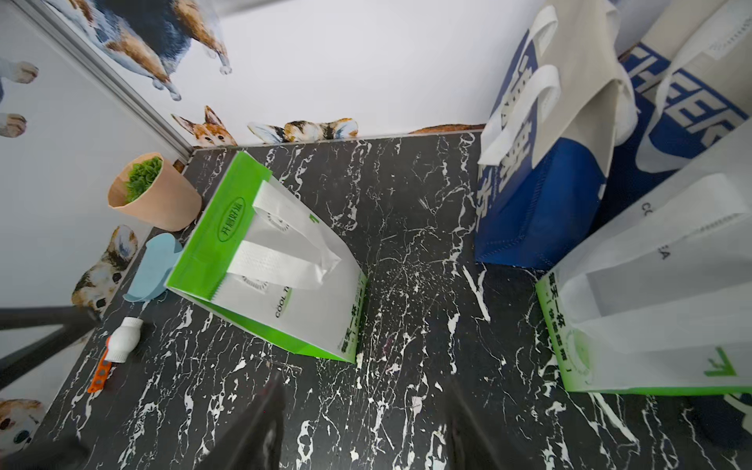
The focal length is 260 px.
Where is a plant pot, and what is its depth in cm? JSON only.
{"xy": [168, 206], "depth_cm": 54.4}
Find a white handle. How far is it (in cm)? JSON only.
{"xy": [262, 263], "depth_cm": 20.9}
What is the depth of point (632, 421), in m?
0.28
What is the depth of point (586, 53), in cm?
18.0
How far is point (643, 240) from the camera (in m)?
0.18
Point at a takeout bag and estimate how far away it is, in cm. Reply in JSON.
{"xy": [646, 297], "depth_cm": 17.7}
